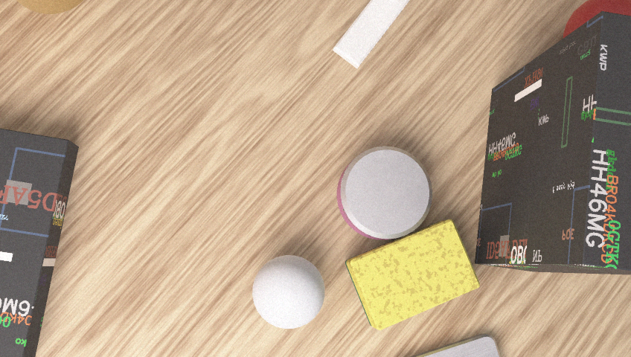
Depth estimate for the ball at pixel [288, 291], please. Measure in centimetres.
about 57 centimeters
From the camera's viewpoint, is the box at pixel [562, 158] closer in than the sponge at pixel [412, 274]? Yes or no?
yes
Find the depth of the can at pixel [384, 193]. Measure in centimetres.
about 61 centimeters
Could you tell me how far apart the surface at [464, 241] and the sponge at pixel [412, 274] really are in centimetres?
about 8 centimeters
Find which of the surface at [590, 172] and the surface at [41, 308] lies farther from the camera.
the surface at [41, 308]
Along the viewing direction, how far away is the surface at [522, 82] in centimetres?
about 59 centimeters
